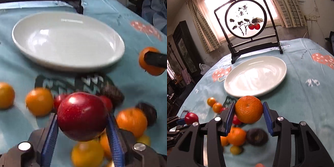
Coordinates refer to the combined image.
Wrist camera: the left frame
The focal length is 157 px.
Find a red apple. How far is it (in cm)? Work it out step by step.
Pixel: (83, 119)
Edge pixels: (57, 110), (107, 123)
Apparent size = sqrt((107 - 57)^2 + (123 - 110)^2) = 52 px
Real size ≈ 3.7 cm
Depth = focal length * real size / apparent size = 157 * 3.7 / 52 = 11.2 cm
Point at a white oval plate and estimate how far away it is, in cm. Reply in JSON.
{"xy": [69, 40], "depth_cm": 37.0}
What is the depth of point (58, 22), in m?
0.416
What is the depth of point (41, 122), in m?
0.207
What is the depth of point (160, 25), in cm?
103.0
